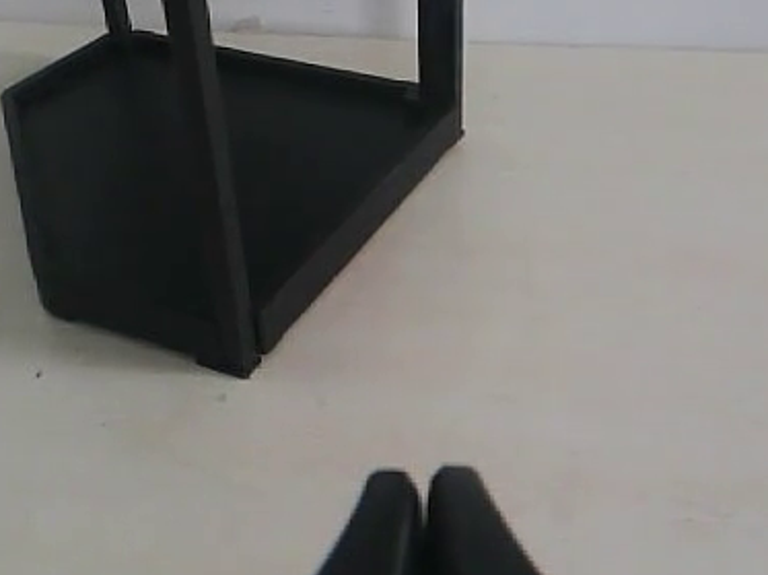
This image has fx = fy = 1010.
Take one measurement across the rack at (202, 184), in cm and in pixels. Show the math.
Physical size ~ 24.6 cm
Edges: (5, 97), (460, 97)
Apparent size = 460 - 5 = 455 px
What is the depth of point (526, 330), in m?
0.425
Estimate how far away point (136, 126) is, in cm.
54.7
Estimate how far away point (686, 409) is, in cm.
38.5
